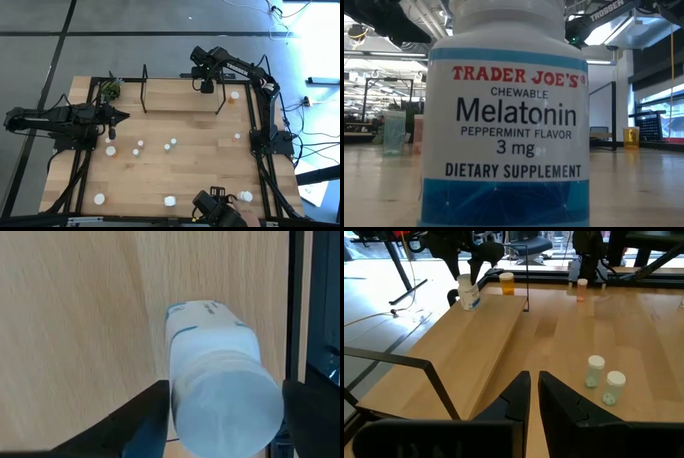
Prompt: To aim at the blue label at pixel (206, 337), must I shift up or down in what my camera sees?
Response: up

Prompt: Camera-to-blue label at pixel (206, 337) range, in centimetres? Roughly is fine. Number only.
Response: 11

